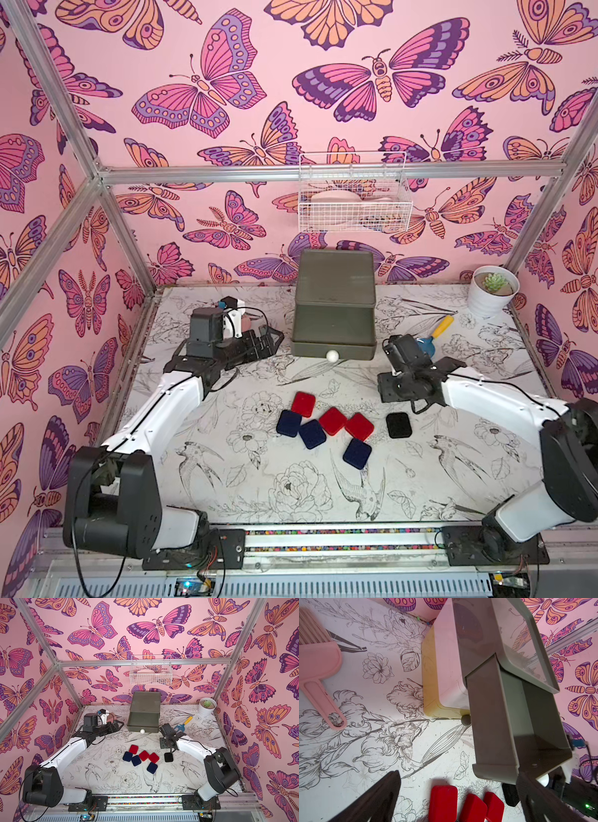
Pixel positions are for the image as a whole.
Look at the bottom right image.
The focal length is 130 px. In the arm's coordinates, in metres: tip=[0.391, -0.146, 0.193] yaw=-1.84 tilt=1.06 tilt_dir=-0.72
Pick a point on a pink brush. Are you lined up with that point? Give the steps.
Pink brush: pixel (311, 656)
Spot straight below the gripper: (397, 774)
Offset right in the image: about -0.160 m
Offset up in the image: about 0.157 m
Image right, in the arm's axes = (cos(yaw), sin(yaw)) = (cos(-1.84), sin(-1.84)) = (-0.266, -0.964)
Image up, in the arm's axes = (-sin(yaw), cos(yaw)) = (0.964, -0.266)
Move = offset right * image right + offset up * image up = -0.160 * (-0.266, -0.964) + 0.157 * (0.964, -0.266) = (0.194, 0.112) m
Goal = tip + move = (0.391, -0.146) + (0.194, 0.112) = (0.585, -0.034) m
Distance to move = sqrt(0.194^2 + 0.112^2) = 0.224 m
Lined up (within 0.02 m)? 0.224 >= 0.02, so no
